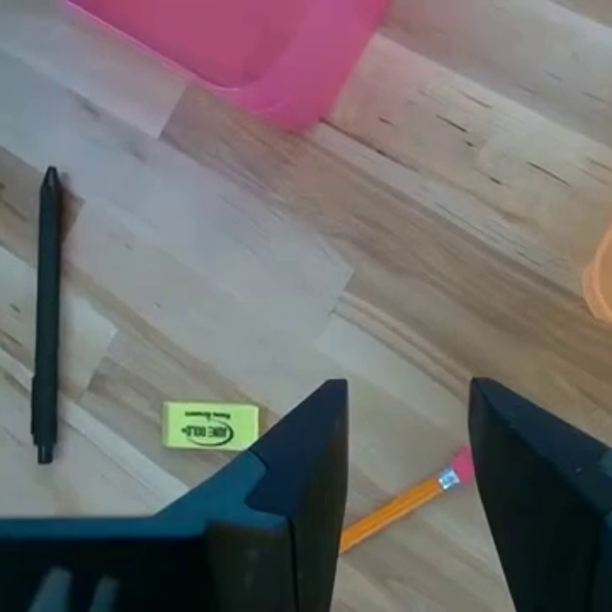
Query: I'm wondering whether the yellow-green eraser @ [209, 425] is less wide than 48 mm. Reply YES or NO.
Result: YES
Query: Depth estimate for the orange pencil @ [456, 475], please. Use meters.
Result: 0.23 m
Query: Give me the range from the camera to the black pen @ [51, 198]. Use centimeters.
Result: 27 cm
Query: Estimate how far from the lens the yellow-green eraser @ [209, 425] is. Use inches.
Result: 10 in
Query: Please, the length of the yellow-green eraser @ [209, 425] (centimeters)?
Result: 5 cm
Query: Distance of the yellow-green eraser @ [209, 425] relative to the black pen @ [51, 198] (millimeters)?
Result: 139 mm
